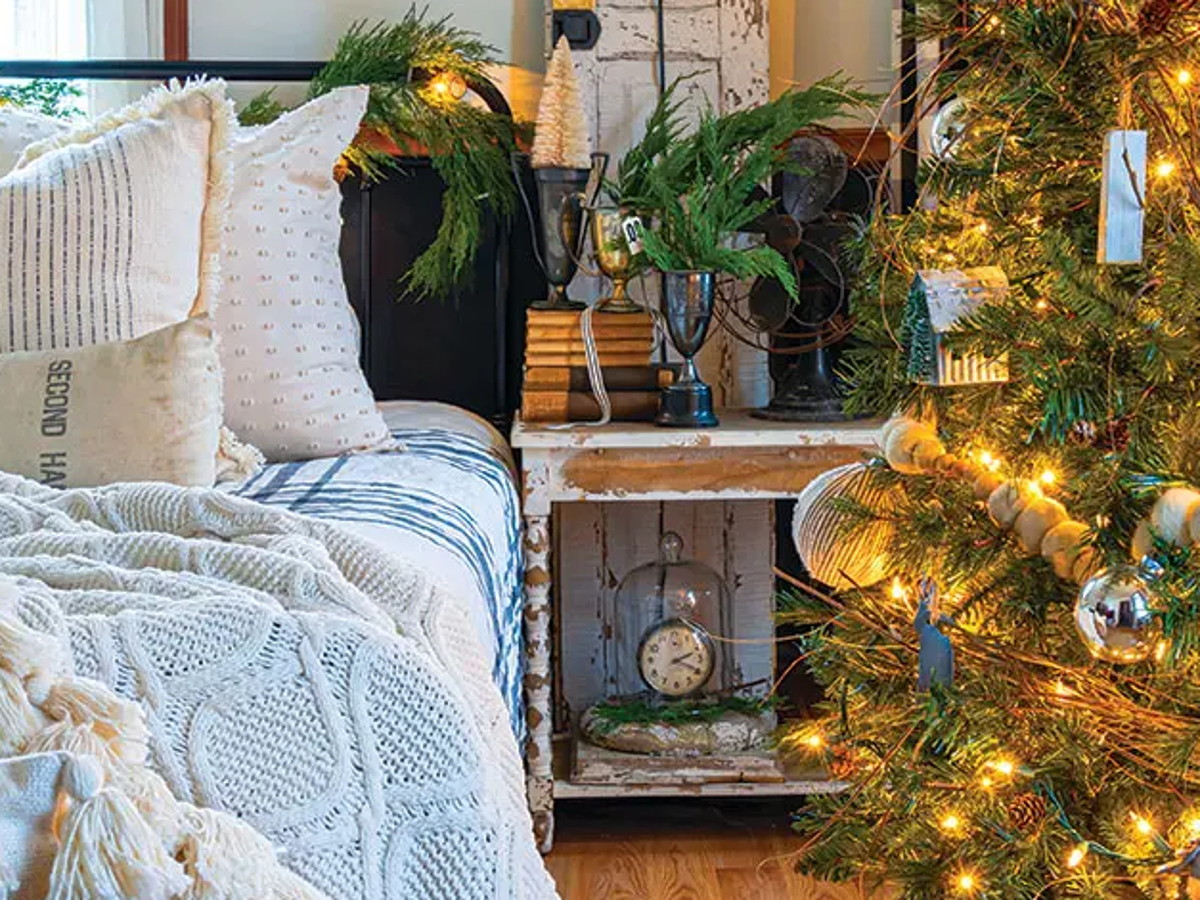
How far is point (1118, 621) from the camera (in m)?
1.504
